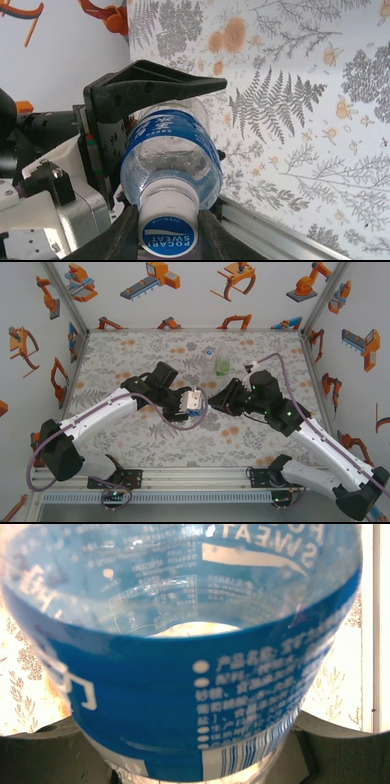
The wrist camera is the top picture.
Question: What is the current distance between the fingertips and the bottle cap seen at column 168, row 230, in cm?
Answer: 1.7

